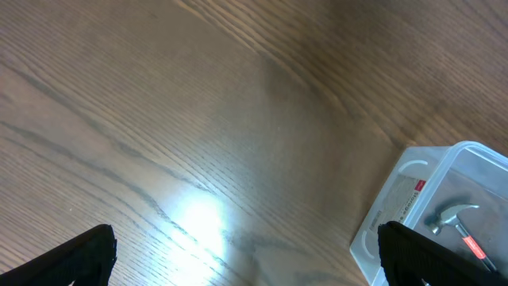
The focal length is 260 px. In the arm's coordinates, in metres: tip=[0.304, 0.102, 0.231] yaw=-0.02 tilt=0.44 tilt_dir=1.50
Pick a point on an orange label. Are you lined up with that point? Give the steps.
Orange label: pixel (470, 241)
Where the gripper would land: (250, 165)
Gap right in the image ≈ 0.290 m
Gap up in the image ≈ -0.096 m
Image right, in the arm's axes = (cos(yaw), sin(yaw)) = (cos(-0.02), sin(-0.02)) = (1.000, -0.020)
Image up, in the arm's axes = (-sin(yaw), cos(yaw)) = (0.020, 1.000)
Move = gap right × image right + gap up × image up = 0.290 × (1.000, -0.020) + (-0.096) × (0.020, 1.000) = (0.288, -0.102) m
Goal = tip + move = (0.304, 0.102) + (0.288, -0.102) = (0.592, 0.000) m
Distance to move = √(0.288² + (-0.102)²) = 0.306 m
Lined up (within 0.02 m)? 0.306 ≥ 0.02, so no
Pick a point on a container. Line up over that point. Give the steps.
Container: pixel (441, 177)
Where the gripper would land: (250, 165)
Gap right in the image ≈ 0.182 m
Gap up in the image ≈ 0.001 m
Image right, in the arm's axes = (cos(yaw), sin(yaw)) = (cos(-0.02), sin(-0.02)) = (1.000, -0.020)
Image up, in the arm's axes = (-sin(yaw), cos(yaw)) = (0.020, 1.000)
Move = gap right × image right + gap up × image up = 0.182 × (1.000, -0.020) + 0.001 × (0.020, 1.000) = (0.182, -0.003) m
Goal = tip + move = (0.304, 0.102) + (0.182, -0.003) = (0.486, 0.099) m
Distance to move = √(0.182² + (-0.003)²) = 0.182 m
Lined up before moving (within 0.02 m)? 0.182 ≥ 0.02, so no
